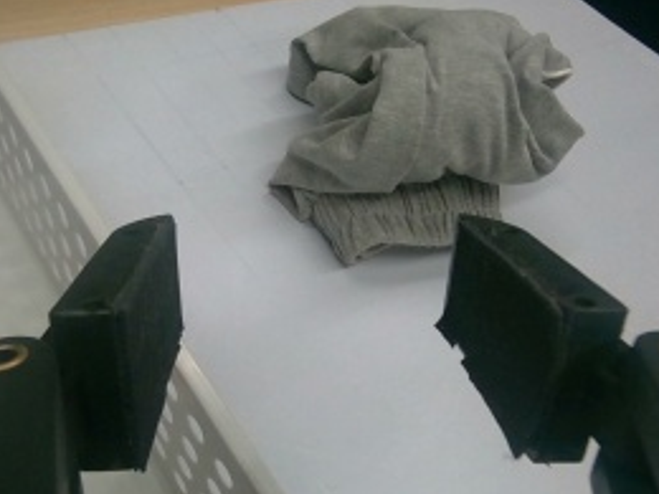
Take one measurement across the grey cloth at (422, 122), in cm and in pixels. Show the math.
Actual span ≈ 13.4 cm
Edge pixels: (290, 146), (555, 99)
Apparent span = √((555 - 290)² + (146 - 99)²) = 269 px
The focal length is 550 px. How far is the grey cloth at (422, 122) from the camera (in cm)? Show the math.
Distance from the camera = focal length × actual span / apparent span = 550 × 13.4 / 269 = 27.4 cm
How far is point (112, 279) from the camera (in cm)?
8.4
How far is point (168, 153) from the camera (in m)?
0.32
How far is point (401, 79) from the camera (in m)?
0.25
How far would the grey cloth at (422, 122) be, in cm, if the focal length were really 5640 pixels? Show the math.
Distance from the camera = focal length × actual span / apparent span = 5640 × 13.4 / 269 = 281.0 cm
